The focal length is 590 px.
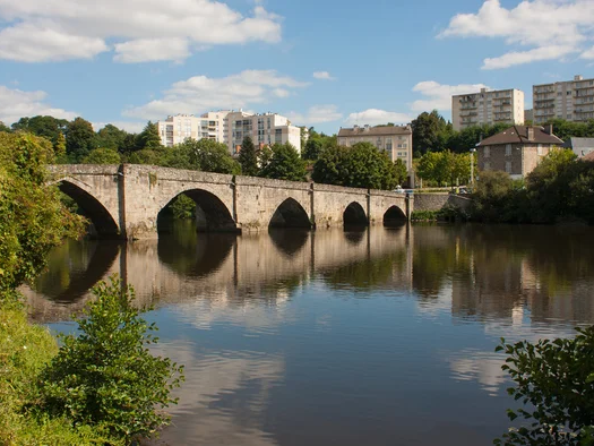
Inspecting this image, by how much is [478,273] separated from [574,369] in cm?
1678

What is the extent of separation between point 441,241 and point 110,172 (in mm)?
19882

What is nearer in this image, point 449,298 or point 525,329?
point 525,329

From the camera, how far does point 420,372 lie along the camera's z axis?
946 cm

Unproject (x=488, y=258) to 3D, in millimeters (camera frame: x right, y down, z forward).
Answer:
(8404, 1567, 26106)

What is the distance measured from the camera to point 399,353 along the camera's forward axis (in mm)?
10551

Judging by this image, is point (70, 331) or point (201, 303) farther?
point (201, 303)

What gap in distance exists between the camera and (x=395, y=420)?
7.57 m

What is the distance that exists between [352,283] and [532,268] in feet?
25.8

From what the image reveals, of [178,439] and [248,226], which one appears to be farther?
[248,226]

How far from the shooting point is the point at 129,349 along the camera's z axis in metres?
6.57

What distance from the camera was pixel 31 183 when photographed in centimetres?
1199

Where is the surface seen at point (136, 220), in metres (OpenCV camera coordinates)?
(-8.60, -0.15, 31.60)

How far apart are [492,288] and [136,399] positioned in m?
13.8

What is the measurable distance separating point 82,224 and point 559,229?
42.2 meters

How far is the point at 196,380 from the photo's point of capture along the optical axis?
8.94 m

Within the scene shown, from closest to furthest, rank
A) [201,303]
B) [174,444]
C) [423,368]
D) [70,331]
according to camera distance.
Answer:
[174,444]
[423,368]
[70,331]
[201,303]

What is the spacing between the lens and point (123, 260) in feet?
78.0

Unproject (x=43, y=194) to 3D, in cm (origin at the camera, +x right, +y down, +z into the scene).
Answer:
(-521, -59, 1211)

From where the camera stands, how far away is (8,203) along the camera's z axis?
412 inches

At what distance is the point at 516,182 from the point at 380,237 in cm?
2545

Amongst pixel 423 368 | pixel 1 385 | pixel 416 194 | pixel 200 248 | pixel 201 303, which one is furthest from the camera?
pixel 416 194

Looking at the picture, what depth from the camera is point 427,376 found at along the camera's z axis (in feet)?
30.5
